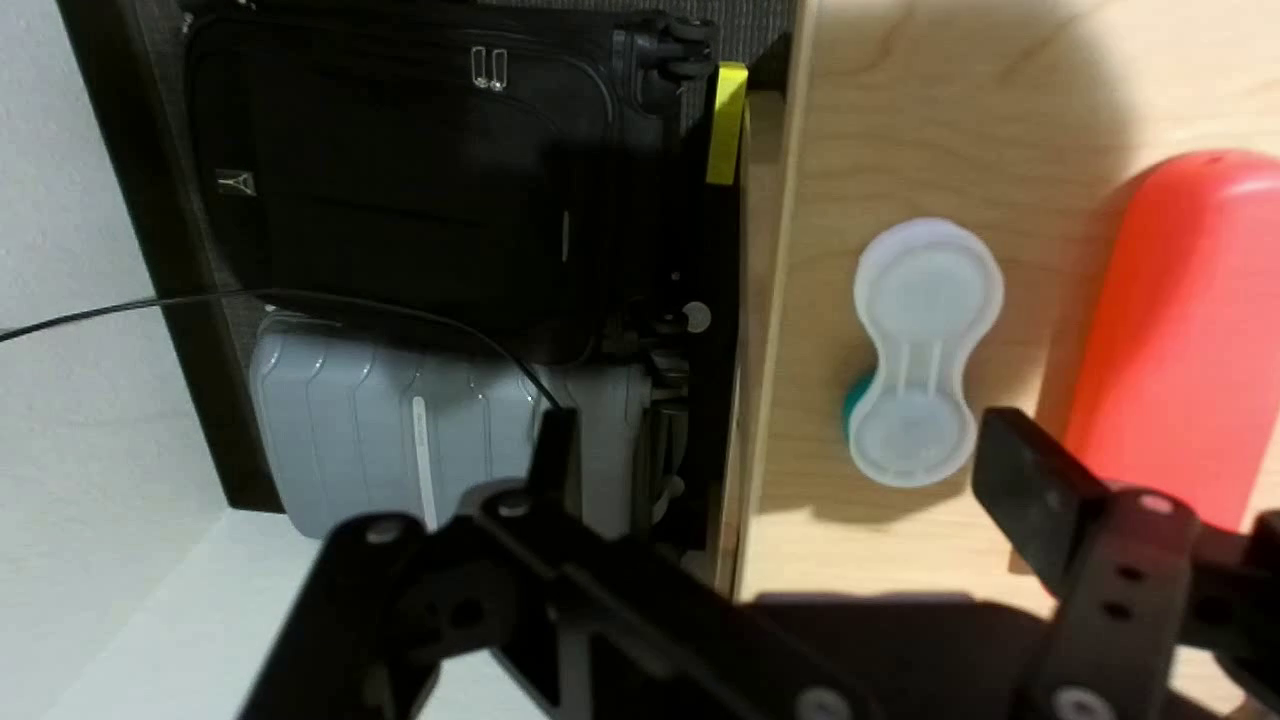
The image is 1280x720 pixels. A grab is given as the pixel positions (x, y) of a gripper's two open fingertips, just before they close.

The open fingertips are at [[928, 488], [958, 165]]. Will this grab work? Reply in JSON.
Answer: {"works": true}

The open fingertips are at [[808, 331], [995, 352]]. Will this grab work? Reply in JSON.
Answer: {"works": true}

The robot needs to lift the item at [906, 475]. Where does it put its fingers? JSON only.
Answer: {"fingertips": [[804, 341], [1008, 351]]}

